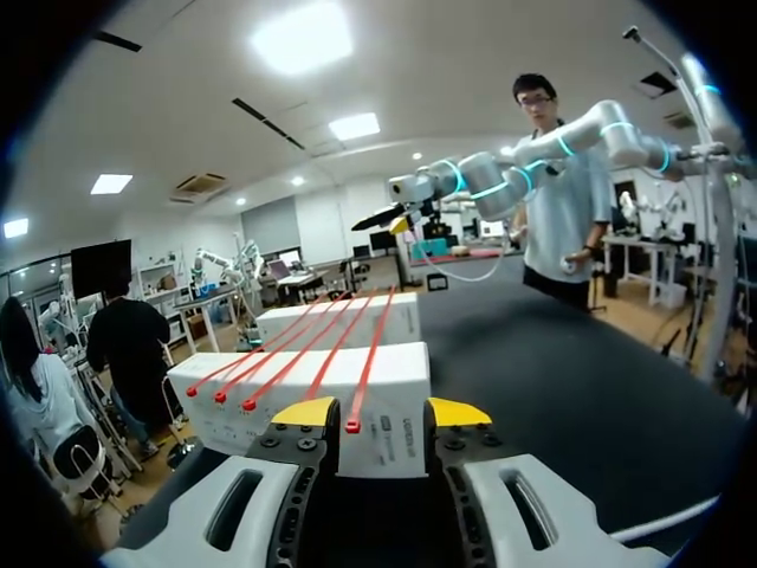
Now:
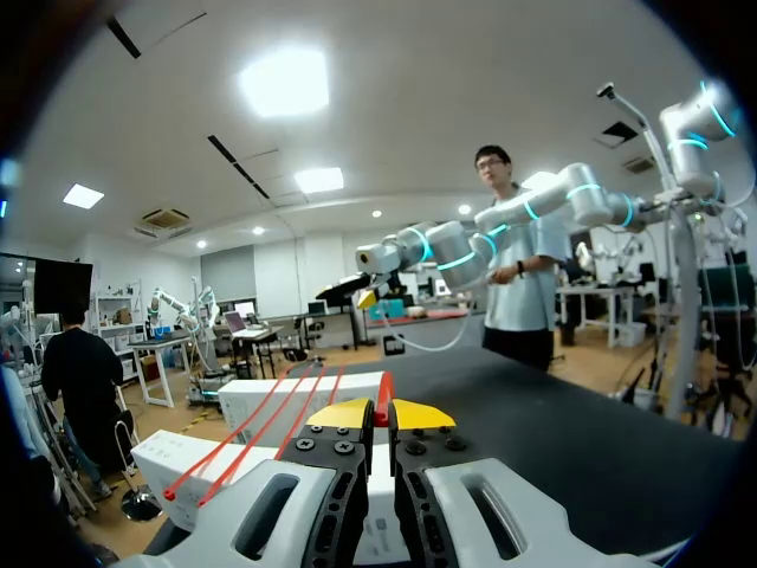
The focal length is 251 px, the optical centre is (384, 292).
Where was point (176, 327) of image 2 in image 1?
[222, 283]
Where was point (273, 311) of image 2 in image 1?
[319, 258]
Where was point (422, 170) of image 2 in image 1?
[459, 111]
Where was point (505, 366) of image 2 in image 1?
[543, 301]
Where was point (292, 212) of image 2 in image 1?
[330, 160]
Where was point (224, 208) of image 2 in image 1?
[259, 164]
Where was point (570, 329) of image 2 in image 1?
[613, 281]
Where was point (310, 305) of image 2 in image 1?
[355, 249]
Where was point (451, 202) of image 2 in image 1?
[493, 144]
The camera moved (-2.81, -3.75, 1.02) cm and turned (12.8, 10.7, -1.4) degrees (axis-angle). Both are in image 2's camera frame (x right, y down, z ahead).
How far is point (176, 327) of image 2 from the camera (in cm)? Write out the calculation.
In image 1: (222, 283)
Lens distortion: too large to triangulate
Depth ~ 380.8 cm
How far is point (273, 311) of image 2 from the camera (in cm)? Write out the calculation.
In image 1: (319, 258)
Lens distortion: small
With the camera's turn undone = (319, 258) rotated by (-12.8, -10.7, 1.4) degrees = (266, 312)
Shift in x = 266 - 273 = -7 px, too small to triangulate
Depth ~ 514.9 cm
